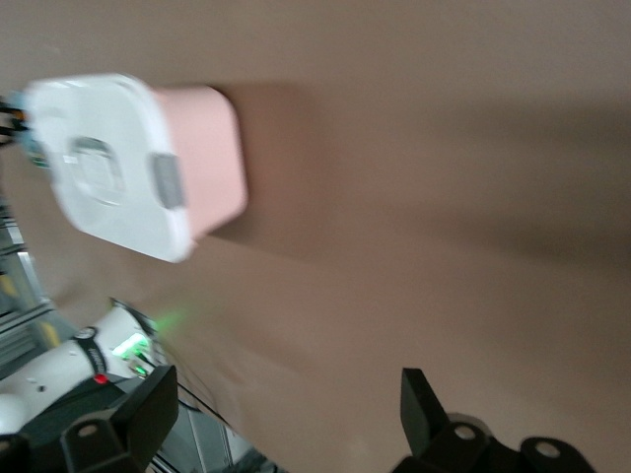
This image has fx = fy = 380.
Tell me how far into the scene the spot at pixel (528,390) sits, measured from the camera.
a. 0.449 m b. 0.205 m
a
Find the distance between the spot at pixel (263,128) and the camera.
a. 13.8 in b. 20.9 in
b
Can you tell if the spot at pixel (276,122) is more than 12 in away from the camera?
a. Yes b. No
a
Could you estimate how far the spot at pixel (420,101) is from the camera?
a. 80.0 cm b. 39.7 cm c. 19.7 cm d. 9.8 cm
b
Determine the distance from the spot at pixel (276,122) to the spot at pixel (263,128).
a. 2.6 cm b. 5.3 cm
a
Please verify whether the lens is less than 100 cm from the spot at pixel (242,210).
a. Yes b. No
a
